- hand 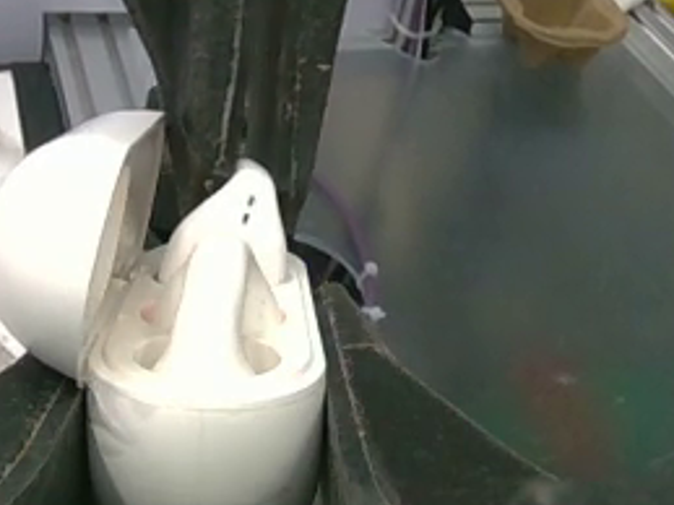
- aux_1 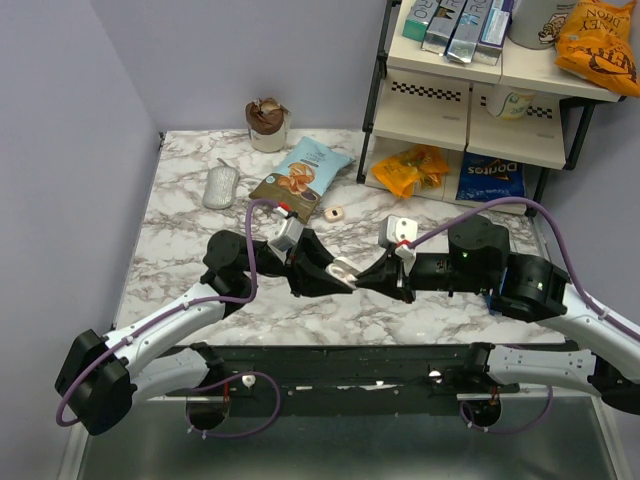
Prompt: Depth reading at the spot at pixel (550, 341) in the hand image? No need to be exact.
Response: 25 in.

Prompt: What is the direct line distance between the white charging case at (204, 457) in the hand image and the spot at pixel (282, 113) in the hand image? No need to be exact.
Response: 2 in.

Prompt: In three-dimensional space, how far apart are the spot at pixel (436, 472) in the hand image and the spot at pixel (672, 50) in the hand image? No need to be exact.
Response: 36 in.

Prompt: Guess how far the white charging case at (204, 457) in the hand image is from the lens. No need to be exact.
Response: 4 in.

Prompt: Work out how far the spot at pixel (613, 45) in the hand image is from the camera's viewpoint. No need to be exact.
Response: 36 in.

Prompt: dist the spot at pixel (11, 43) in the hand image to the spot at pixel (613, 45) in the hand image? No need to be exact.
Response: 21 in.

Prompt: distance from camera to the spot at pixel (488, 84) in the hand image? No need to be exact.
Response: 33 in.

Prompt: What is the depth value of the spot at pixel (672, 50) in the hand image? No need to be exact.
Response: 37 in.

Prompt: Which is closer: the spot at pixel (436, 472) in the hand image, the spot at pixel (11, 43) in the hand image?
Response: The spot at pixel (436, 472) in the hand image.

